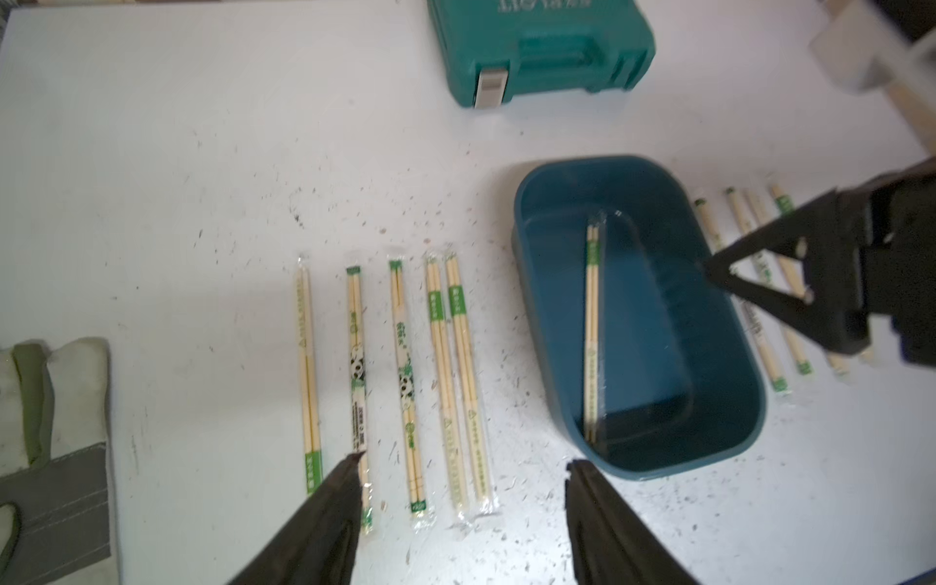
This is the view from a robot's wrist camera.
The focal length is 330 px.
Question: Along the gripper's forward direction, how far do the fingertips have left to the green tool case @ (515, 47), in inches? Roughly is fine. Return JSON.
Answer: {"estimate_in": 14}

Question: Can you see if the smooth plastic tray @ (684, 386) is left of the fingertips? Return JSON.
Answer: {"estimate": false}

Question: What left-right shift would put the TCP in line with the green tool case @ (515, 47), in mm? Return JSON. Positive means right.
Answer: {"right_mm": 51}

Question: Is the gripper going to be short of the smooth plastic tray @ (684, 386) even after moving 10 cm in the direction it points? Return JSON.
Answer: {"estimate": true}

